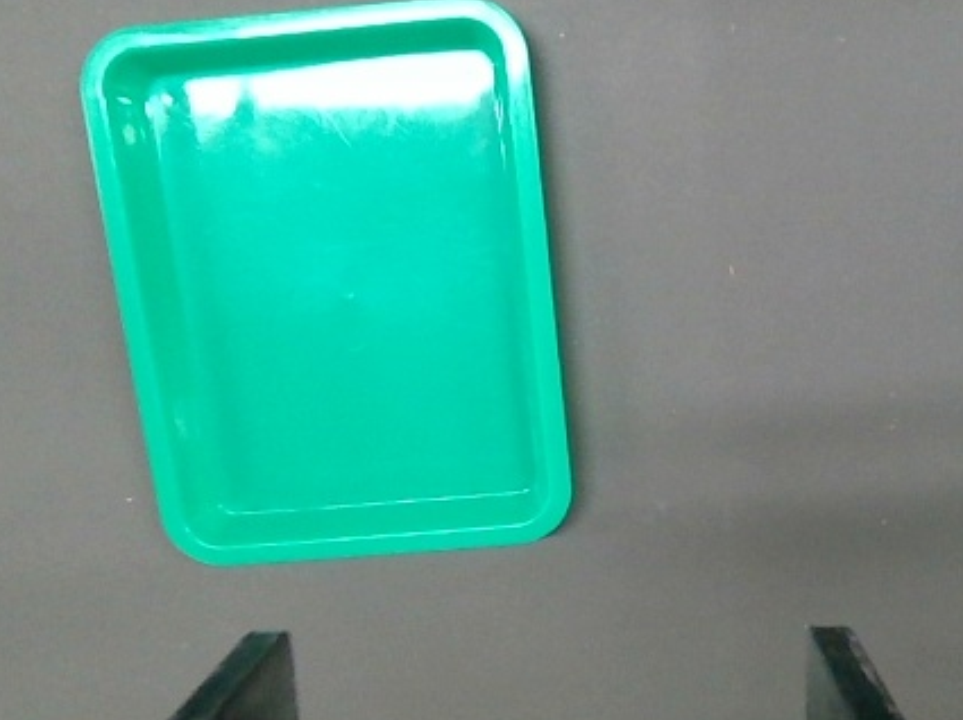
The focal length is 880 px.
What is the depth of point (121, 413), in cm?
57.6
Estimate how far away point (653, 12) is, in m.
0.526
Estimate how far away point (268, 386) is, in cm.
57.0
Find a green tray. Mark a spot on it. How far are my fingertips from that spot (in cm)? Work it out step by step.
Where the fingertips would meet: at (554, 687), depth ~ 16.4 cm
Green tray: at (318, 177), depth ~ 54.6 cm
Ahead = object depth - fingertip depth = 54.6 - 16.4 = 38.2 cm
Right of the fingertips ~ -17.1 cm
Down from the fingertips ~ -17.4 cm
Distance = sqrt(ahead**2 + right**2 + down**2) = sqrt(38.2**2 + (-17.1)**2 + (-17.4)**2) = 45.3 cm
